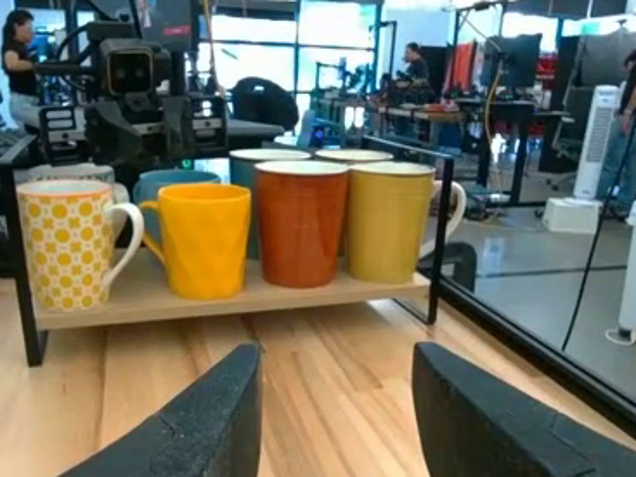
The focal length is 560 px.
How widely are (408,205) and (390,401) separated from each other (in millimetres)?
202

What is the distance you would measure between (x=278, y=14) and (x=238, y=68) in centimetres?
57.3

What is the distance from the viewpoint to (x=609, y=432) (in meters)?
0.44

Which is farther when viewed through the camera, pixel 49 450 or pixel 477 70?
pixel 477 70

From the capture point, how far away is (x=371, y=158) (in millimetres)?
659

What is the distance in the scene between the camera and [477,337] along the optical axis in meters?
0.59

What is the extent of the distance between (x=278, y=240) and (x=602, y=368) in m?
2.20

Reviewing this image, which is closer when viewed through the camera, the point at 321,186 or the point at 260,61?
the point at 321,186

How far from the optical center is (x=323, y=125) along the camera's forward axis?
509.8 cm

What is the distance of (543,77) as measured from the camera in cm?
501.2

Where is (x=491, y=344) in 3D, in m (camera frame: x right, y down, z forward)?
(0.176, 0.108, 0.580)

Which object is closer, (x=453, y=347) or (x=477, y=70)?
(x=453, y=347)

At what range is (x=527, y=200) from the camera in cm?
502.3

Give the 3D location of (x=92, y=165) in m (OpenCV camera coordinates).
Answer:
(-0.217, -0.070, 0.536)

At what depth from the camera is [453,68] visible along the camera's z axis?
16.353 ft

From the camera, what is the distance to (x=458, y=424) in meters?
0.08

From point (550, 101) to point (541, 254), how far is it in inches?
70.72

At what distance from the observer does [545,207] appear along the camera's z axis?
4.97 meters

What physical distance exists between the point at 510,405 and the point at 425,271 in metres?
0.68

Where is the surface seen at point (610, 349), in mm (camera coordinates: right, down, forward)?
(1280, 487, 2506)

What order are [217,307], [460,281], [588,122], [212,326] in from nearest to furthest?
[217,307] → [212,326] → [460,281] → [588,122]

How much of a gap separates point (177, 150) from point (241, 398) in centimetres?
47.4

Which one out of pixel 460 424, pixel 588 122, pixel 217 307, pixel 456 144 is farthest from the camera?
pixel 456 144
